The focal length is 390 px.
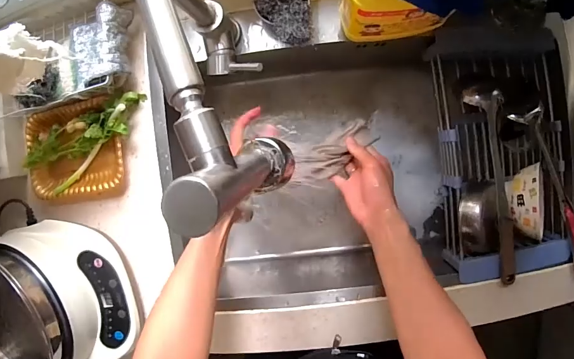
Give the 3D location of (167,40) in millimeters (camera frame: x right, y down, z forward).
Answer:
(-74, -86, 223)

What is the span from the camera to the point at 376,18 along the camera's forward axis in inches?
16.02

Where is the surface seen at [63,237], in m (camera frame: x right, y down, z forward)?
(-0.353, 0.090, 0.538)

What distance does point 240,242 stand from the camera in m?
0.78

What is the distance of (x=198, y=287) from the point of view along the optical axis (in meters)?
0.42

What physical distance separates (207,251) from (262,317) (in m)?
0.19

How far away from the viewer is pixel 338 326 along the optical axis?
0.55m

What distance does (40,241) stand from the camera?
0.52m

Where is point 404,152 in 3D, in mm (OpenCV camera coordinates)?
(229, -54, 736)

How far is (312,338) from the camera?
550mm

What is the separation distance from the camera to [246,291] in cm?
75.6

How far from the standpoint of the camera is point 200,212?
6.50 inches

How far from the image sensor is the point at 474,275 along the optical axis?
54.3 centimetres
